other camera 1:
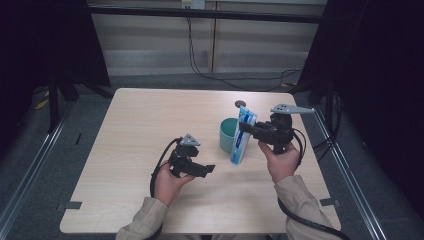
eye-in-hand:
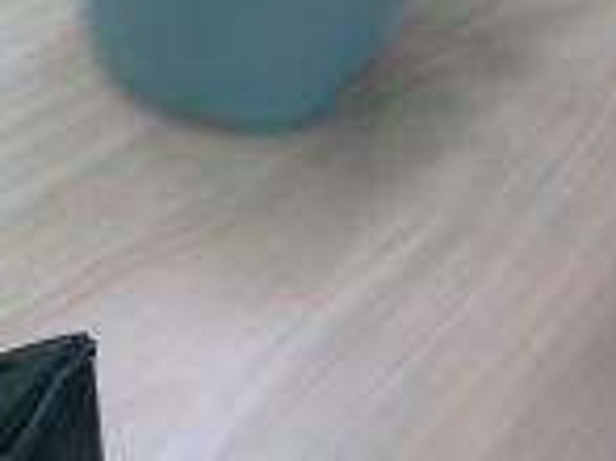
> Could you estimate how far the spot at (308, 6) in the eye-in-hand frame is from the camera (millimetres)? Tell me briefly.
Close to 186 mm.
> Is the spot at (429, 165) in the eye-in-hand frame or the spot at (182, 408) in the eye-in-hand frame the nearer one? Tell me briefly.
It's the spot at (182, 408) in the eye-in-hand frame.
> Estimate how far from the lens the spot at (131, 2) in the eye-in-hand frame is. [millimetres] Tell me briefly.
Approximately 191 mm.
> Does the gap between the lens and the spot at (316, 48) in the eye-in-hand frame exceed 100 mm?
Yes
